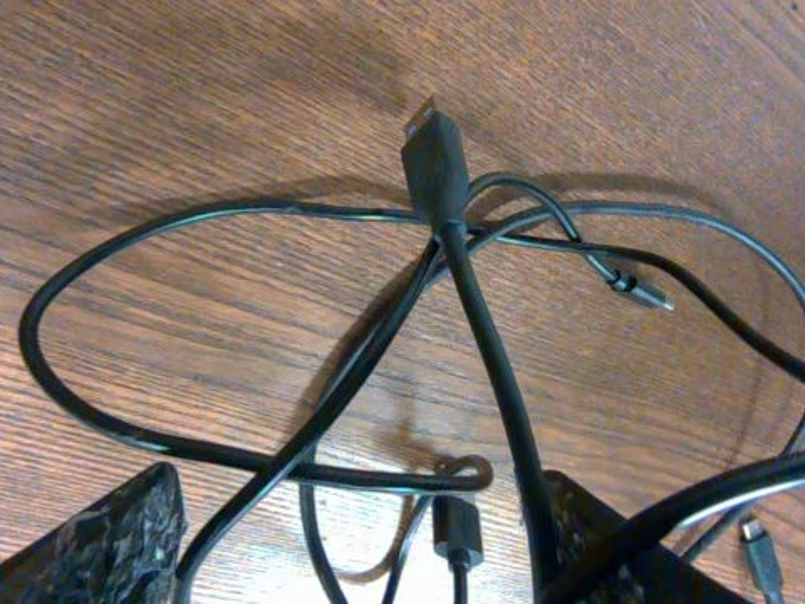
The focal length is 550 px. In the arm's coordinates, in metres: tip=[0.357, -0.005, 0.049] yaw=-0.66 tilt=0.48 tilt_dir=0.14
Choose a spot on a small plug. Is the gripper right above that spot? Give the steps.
Small plug: at (760, 554)
Where the gripper would land: (291, 398)
Offset right in the image ≈ 0.208 m
Offset up in the image ≈ -0.090 m
Image right, in the arm's axes = (cos(yaw), sin(yaw)) = (cos(-0.66), sin(-0.66)) = (0.790, -0.613)
Image up, in the arm's axes = (-sin(yaw), cos(yaw)) = (0.613, 0.790)
Move = offset right * image right + offset up * image up = 0.208 * (0.790, -0.613) + (-0.090) * (0.613, 0.790) = (0.109, -0.199) m
Target = tip + move = (0.357, -0.005) + (0.109, -0.199) = (0.466, -0.204) m
Distance to move = sqrt(0.109^2 + (-0.199)^2) = 0.227 m
Lined up (within 0.02 m)? 0.227 >= 0.02, so no
